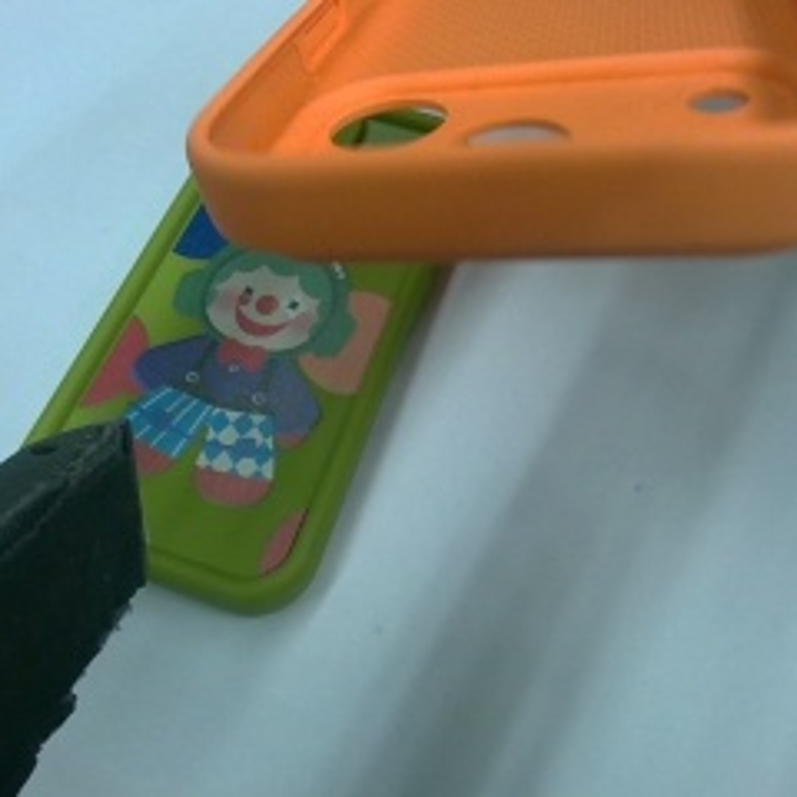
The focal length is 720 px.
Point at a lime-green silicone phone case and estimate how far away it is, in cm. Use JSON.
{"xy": [240, 353], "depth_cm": 18.4}
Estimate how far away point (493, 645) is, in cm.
16.6
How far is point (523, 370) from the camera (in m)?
0.196
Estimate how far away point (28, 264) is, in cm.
20.7
